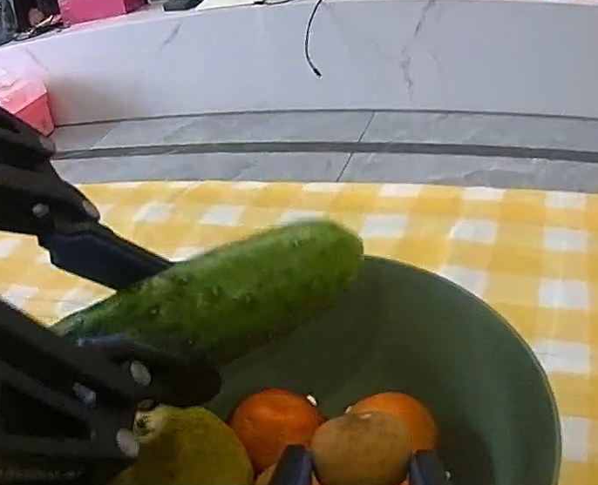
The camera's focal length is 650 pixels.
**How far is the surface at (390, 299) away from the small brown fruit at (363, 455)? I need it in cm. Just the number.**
14.5

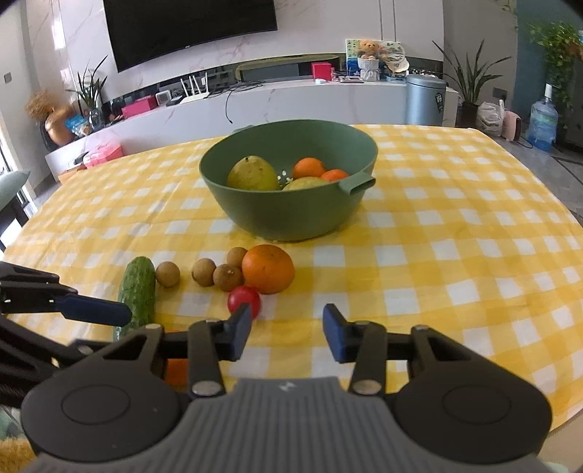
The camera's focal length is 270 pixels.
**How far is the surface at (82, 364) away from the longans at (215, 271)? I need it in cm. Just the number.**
18.9

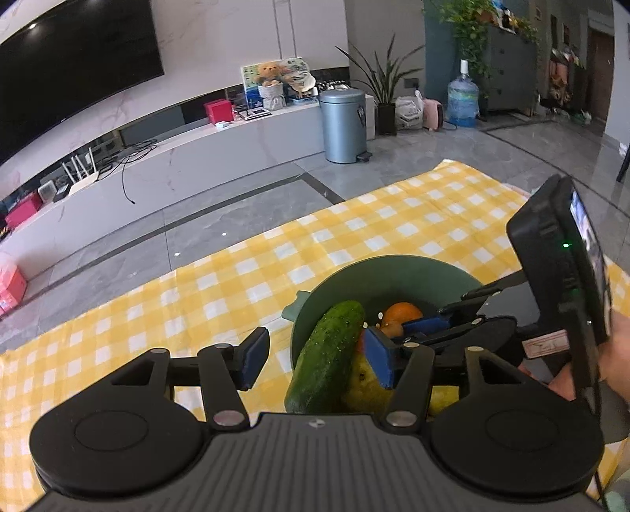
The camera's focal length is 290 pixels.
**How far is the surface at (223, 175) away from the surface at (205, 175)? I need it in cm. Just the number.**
10.3

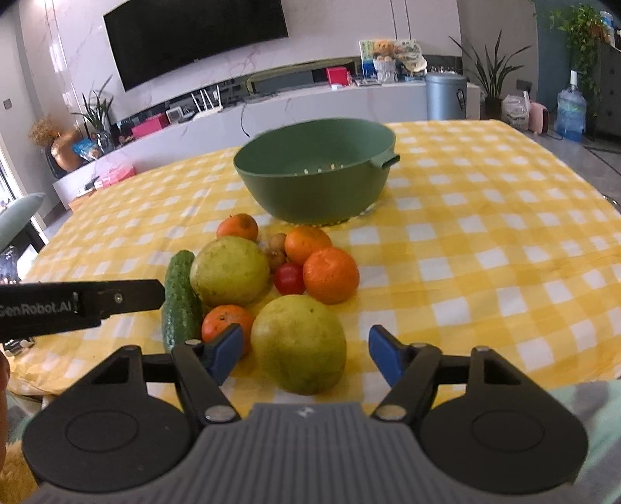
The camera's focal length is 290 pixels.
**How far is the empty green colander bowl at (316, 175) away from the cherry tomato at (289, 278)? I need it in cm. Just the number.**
9.7

